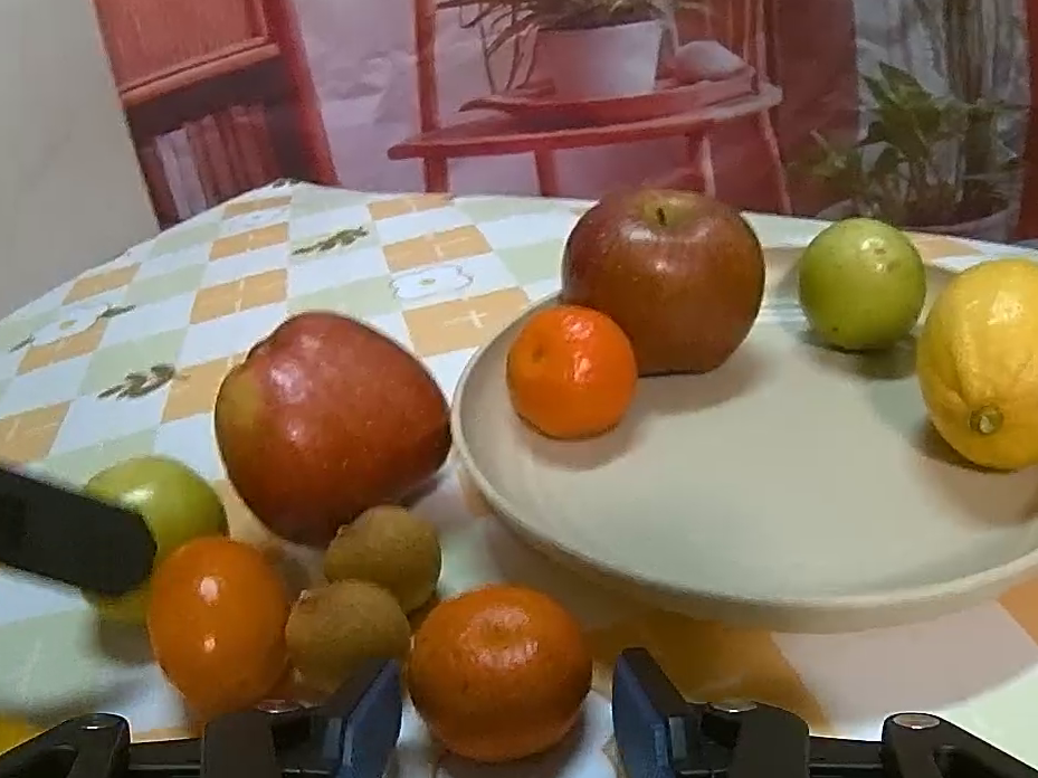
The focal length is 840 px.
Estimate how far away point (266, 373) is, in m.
0.208
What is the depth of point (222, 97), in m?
0.787
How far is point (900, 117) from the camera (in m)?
0.913
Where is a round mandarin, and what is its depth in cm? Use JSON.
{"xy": [501, 671], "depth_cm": 13.4}
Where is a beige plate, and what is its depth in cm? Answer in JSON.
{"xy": [791, 542], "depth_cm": 20.1}
